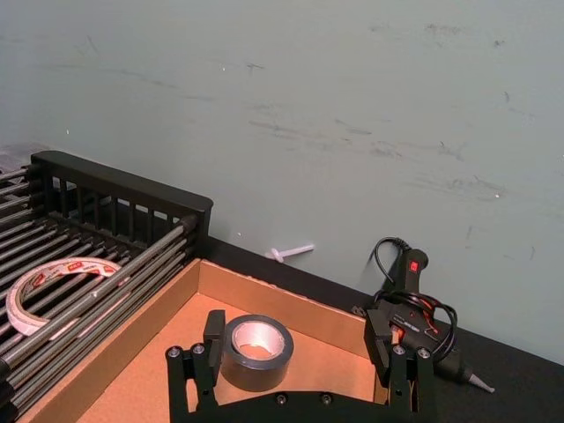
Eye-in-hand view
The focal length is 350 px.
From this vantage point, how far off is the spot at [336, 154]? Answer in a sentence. Seen from the camera, the spot at [336, 154] lies at a depth of 37.9 cm.
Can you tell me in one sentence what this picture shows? A black gripper reaches toward a roll of grey tape in an open cardboard box, with a metal-barred rack holding another roll of tape on the left and a black corded tool on the right, all in front of a scuffed grey wall.
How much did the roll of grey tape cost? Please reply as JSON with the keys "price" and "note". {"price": null, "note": "The photo doesn't show what the tape cost, so I can't tell."}
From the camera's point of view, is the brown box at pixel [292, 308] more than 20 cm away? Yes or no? yes
